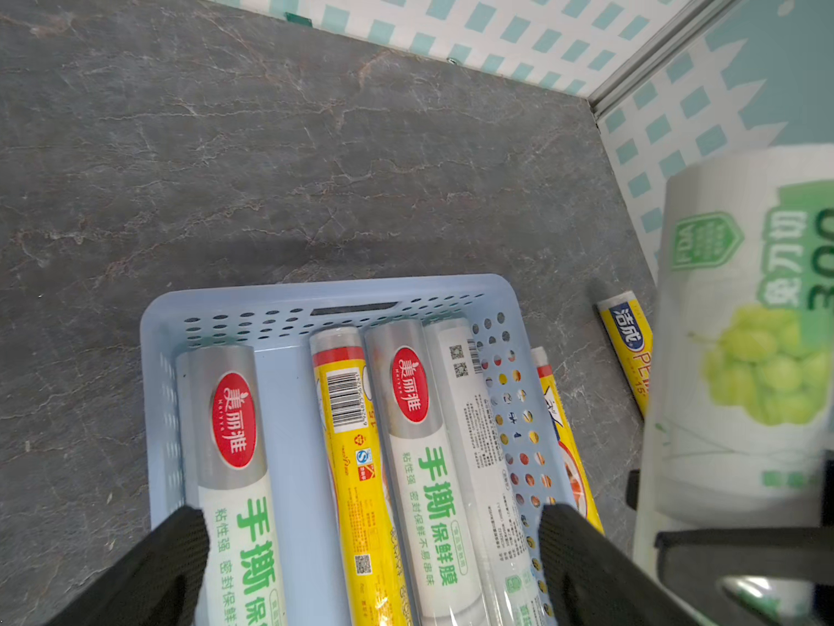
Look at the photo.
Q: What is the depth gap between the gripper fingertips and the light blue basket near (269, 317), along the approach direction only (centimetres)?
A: Approx. 14.4 cm.
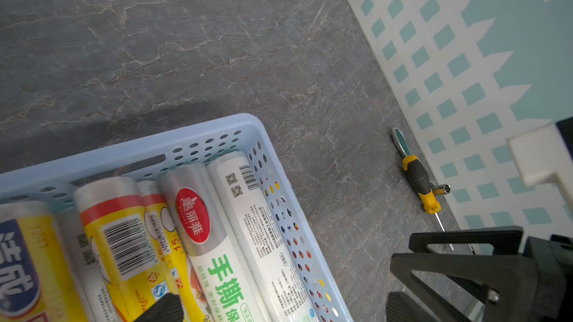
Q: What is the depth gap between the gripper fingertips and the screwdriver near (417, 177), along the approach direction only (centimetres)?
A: Approx. 29.5 cm.
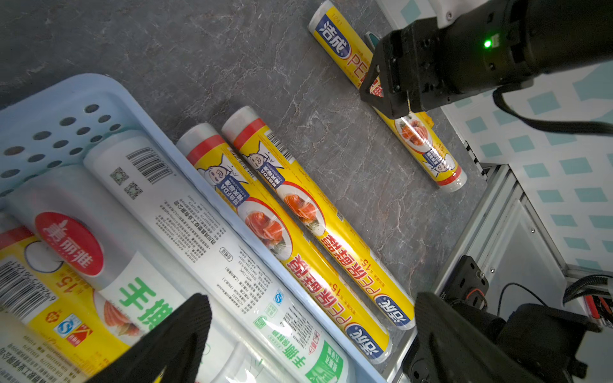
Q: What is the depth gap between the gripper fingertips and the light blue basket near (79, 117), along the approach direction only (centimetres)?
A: Approx. 7.8 cm.
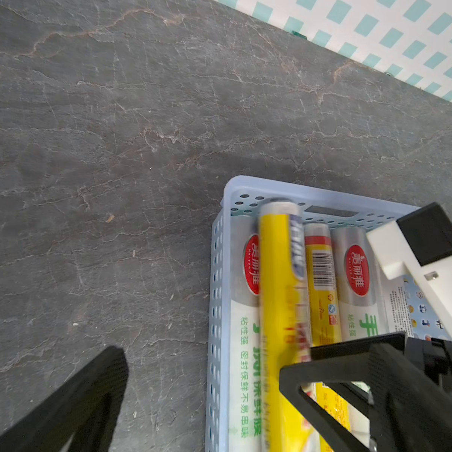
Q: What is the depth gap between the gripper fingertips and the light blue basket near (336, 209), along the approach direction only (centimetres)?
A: Approx. 17.9 cm.
